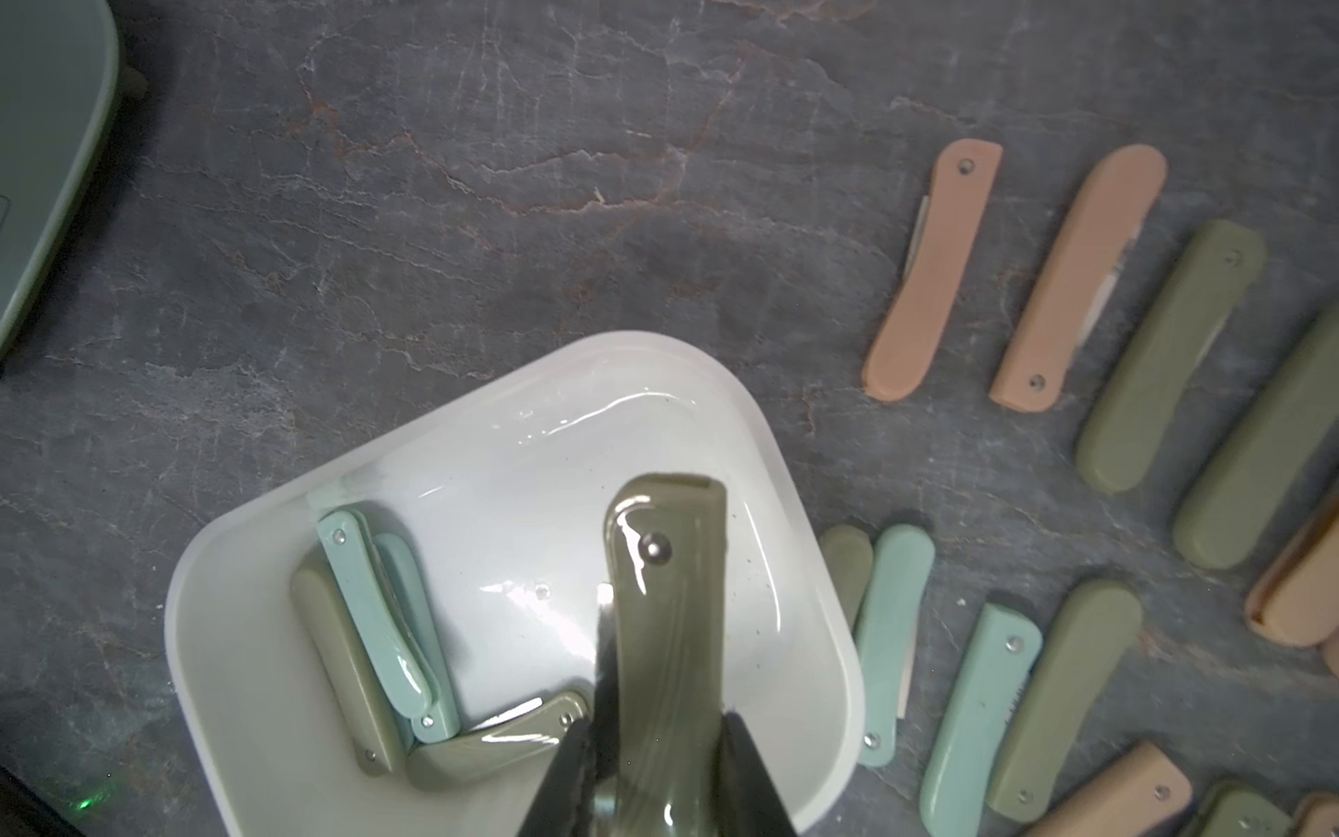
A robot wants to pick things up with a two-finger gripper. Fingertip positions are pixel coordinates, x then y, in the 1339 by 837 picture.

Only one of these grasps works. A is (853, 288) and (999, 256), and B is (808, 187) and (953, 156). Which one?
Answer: A

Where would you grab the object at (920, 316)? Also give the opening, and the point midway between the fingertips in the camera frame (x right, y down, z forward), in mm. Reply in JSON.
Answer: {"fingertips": [[873, 262], [978, 295]], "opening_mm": 43, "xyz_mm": [112, -53, 193]}

